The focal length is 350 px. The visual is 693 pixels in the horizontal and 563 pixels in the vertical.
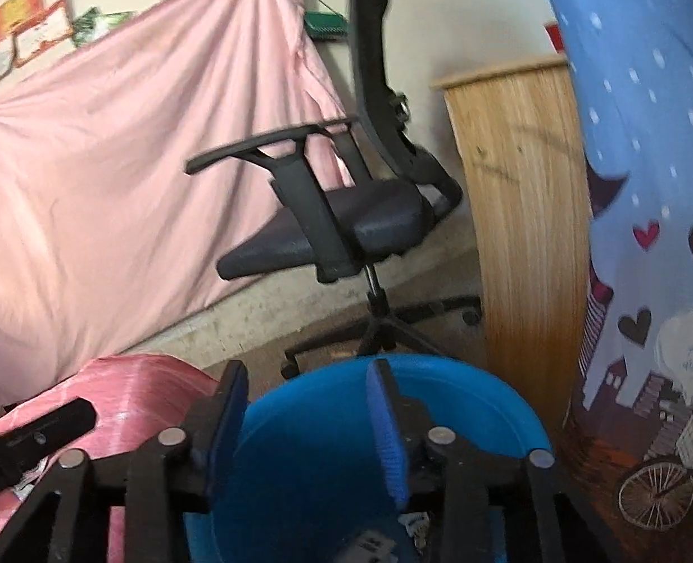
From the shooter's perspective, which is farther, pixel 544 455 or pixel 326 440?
pixel 326 440

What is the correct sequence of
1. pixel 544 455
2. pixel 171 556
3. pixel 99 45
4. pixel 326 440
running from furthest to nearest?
pixel 99 45 > pixel 326 440 > pixel 544 455 > pixel 171 556

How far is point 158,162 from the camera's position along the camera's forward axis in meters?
0.956

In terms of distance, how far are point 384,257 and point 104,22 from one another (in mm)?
1256

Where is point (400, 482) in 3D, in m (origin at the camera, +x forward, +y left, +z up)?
(0.071, -0.014, -0.047)

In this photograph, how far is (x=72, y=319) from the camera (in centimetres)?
95.3

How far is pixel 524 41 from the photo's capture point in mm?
1344

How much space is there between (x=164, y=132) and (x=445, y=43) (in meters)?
1.209

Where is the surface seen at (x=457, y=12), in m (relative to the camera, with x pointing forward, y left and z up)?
(1.179, -0.562, 1.239)

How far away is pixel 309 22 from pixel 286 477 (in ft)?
4.066

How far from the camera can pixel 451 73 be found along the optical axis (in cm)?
124.7

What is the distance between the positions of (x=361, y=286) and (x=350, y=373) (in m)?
1.066

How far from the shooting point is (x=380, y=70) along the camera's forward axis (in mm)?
493

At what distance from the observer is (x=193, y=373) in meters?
0.394

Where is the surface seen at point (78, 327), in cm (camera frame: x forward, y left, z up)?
(96.7, 96.7, -16.8)

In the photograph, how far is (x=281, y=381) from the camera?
1062 millimetres

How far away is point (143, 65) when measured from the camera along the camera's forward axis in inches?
32.67

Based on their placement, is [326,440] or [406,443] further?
[326,440]

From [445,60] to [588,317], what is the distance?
1432 millimetres

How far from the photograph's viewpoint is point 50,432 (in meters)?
0.093

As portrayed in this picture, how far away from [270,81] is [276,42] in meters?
0.148

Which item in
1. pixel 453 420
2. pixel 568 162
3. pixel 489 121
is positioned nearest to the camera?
pixel 453 420

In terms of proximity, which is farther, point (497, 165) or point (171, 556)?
point (497, 165)
